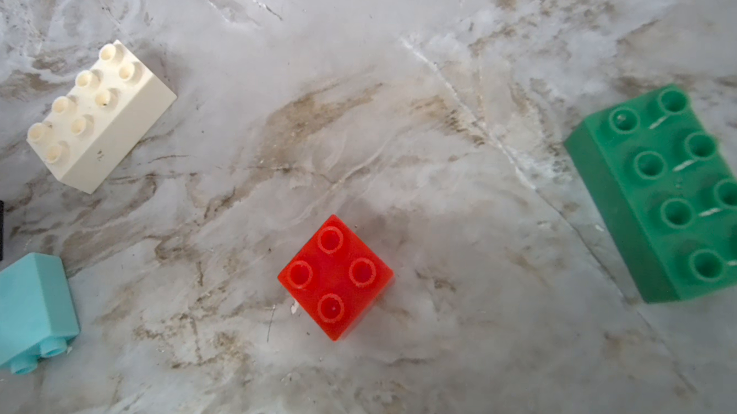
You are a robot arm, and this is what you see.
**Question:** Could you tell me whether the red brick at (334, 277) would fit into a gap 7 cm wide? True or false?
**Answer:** true

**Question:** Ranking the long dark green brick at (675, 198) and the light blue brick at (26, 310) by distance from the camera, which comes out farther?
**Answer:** light blue brick

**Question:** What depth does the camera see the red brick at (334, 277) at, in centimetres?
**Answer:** 13.5

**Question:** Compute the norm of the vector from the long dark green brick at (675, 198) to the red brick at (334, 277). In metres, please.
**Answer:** 0.111

